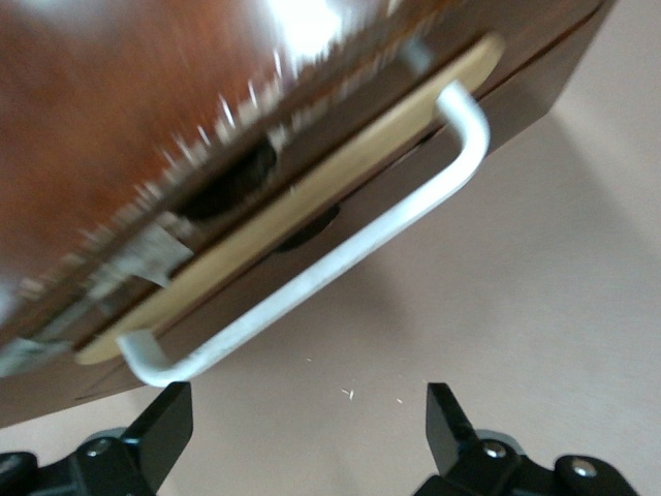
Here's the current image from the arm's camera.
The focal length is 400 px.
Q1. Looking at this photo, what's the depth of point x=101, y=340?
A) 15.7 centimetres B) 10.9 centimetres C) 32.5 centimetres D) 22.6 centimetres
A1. A

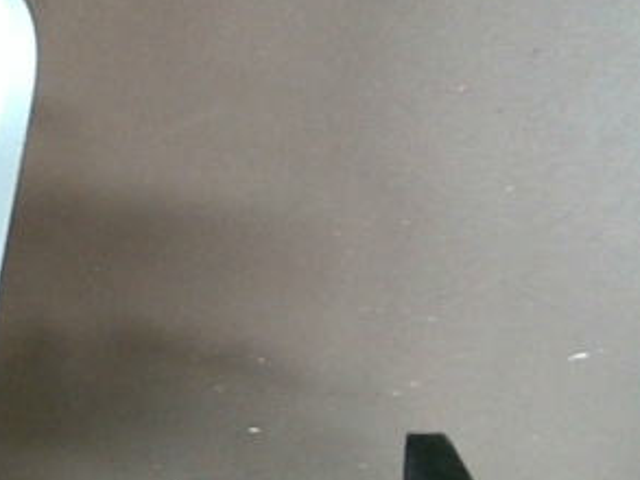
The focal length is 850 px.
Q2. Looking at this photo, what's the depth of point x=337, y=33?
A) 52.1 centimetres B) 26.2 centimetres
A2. B

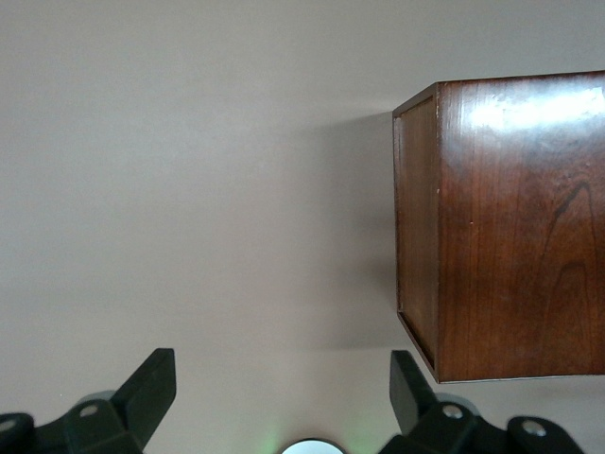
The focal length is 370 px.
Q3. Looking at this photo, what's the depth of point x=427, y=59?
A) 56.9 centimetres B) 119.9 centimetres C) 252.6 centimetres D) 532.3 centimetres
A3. A

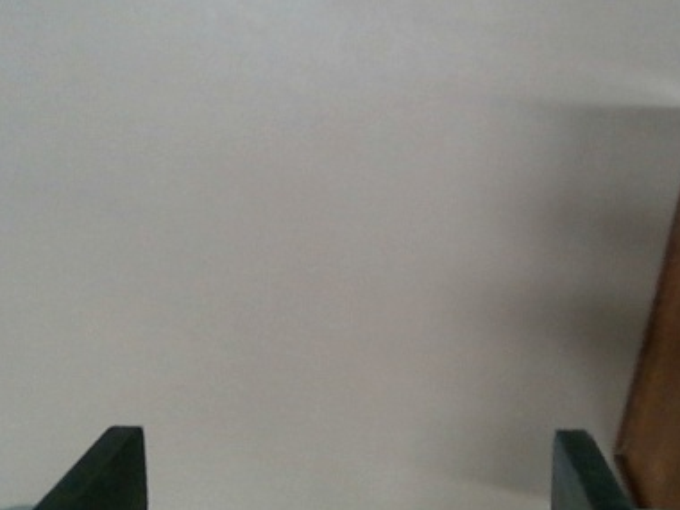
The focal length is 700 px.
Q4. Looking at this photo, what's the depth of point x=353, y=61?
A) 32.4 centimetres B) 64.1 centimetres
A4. B

